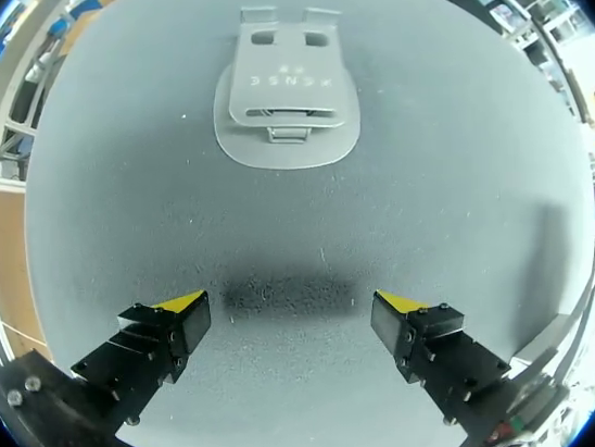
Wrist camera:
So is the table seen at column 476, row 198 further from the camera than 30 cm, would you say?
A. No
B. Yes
A
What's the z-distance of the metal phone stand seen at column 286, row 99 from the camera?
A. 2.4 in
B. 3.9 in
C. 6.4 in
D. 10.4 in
B
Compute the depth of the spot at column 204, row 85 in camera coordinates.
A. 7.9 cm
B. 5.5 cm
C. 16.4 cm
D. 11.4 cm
D
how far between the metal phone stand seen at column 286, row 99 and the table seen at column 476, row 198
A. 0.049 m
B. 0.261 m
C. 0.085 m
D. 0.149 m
D
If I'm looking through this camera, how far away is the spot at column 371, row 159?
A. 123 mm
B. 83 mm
A
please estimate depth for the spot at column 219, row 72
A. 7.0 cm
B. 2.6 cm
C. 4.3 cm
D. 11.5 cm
D
